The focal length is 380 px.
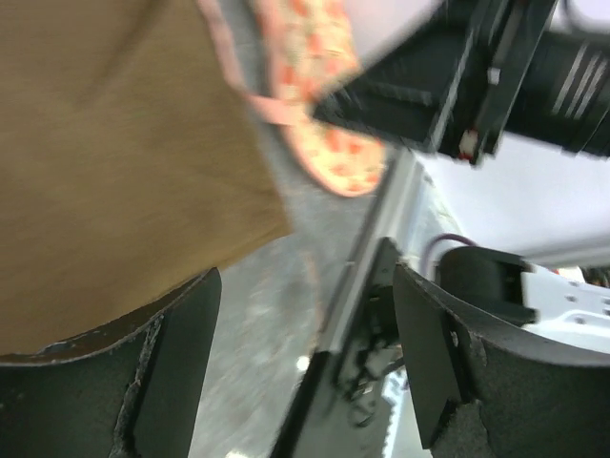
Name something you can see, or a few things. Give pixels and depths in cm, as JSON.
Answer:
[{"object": "napkin", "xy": [115, 162], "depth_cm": 23.7}]

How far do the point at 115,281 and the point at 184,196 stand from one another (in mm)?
72

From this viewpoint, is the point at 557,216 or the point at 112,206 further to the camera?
the point at 557,216

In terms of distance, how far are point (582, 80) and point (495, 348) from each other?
0.524ft

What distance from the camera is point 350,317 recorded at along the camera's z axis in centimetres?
37.4

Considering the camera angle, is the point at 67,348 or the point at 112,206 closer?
the point at 67,348

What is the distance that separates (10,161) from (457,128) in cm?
23.6

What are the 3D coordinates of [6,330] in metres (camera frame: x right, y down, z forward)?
(-0.140, 0.046, 0.170)

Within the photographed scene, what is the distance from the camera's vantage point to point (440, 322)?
9.7cm

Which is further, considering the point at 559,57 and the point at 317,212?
the point at 317,212

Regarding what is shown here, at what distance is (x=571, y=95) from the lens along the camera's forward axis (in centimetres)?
17.2

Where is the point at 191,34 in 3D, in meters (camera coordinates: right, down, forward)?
(-0.089, -0.146, 0.277)

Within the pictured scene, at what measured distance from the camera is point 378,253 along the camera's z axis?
43.9cm

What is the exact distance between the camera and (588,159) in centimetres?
52.7

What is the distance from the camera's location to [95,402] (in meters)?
0.063

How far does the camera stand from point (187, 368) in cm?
11.0

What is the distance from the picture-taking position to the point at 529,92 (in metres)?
0.180

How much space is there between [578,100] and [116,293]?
0.249 meters
